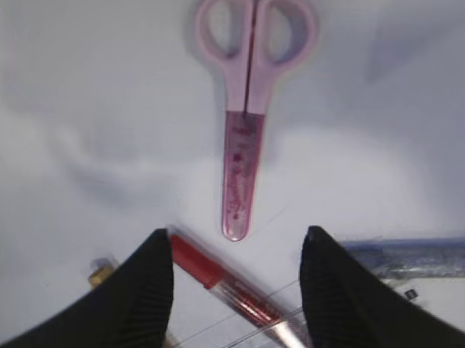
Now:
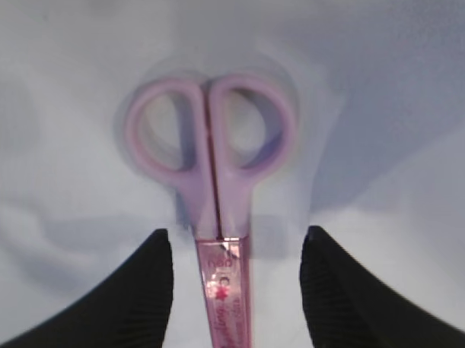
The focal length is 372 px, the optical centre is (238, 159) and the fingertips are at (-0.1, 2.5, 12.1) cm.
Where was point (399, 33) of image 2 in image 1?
out of view
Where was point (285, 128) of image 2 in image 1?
[307, 37]
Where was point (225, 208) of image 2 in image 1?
[252, 90]
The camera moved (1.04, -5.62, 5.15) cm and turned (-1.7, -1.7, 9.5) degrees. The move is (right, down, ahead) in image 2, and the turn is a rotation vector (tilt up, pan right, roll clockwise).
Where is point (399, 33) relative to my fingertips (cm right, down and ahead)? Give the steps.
Match in image 1: out of view, so can't triangulate
Depth by eye: about 10.7 cm
Right of the camera = (x - centre x) * depth / focal length = (399 - 238) * 10.7 / 372 = 4.6 cm
Down from the camera = (y - centre y) * depth / focal length = (33 - 159) * 10.7 / 372 = -3.6 cm
From the fingertips = (right, down, depth) - fingertips = (4.6, -3.6, 10.7) - (-0.1, 2.5, 12.1) = (4.7, -6.1, -1.4) cm
Between the fingers? no
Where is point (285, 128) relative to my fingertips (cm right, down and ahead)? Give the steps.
Match in image 1: (307, 37)
Lens distortion: small
With the camera's turn undone = (307, 37) rotated by (1.7, 1.7, -9.5) degrees = (297, 13)
Shift in y = 13 - 128 = -115 px
Pixels from centre = 13 - 159 = -146 px
Depth = (focal length * move down - pixels from centre * move ahead) / shift = (372 * (-5.62) - (-146) * 5.15) / (-115) = (-2090.64 - (-751.9)) / (-115) = -1338.74 / (-115) = 11.6 cm
Right of the camera = (x - centre x) * depth / focal length = (285 - 238) * 11.6 / 372 = 1.5 cm
Down from the camera = (y - centre y) * depth / focal length = (128 - 159) * 11.6 / 372 = -1.0 cm
From the fingertips = (right, down, depth) - fingertips = (1.5, -1.0, 11.6) - (-0.1, 2.5, 12.1) = (1.6, -3.5, -0.5) cm
Between the fingers? no
